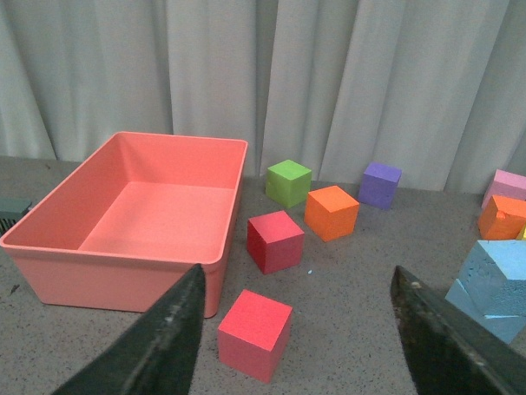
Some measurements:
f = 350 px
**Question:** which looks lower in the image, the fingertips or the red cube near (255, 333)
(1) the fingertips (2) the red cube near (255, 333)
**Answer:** 2

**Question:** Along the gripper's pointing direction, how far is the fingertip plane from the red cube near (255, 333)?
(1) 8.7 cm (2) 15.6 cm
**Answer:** 2

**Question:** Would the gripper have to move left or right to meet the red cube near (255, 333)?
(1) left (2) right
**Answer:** 1

